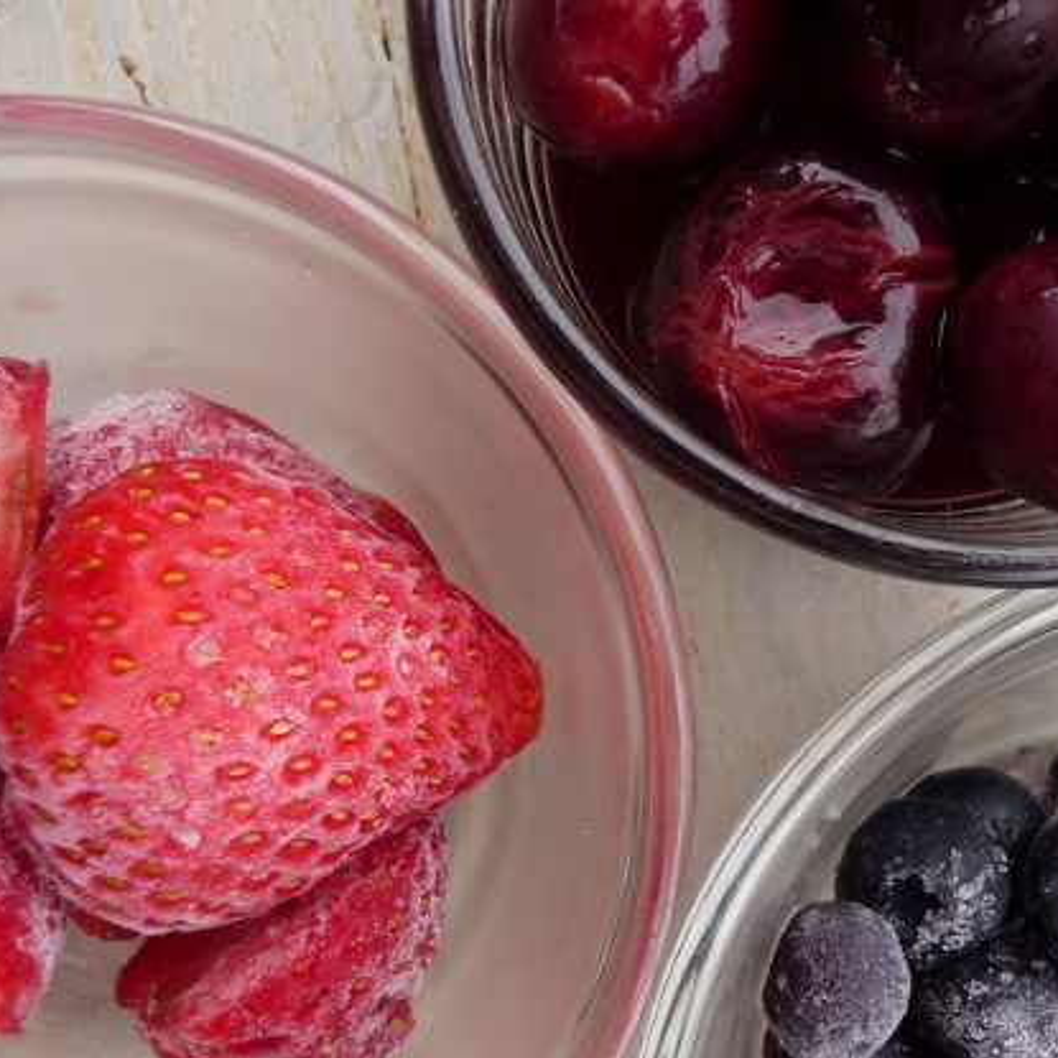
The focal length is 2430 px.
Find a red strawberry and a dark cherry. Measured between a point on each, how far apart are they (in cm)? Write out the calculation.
Red strawberry: pixel (238, 694), depth ≈ 17.5 cm
Dark cherry: pixel (806, 317), depth ≈ 16.5 cm
Difference across the image ≈ 4.8 cm
Depth difference = 17.5 - 16.5 = 1.0 cm
Distance = √(difference across the image² + depth difference²) = √(4.8² + 1.0²) = 4.9 cm
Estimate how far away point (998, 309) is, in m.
0.16
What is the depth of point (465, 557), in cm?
21.0
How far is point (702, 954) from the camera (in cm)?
19.9
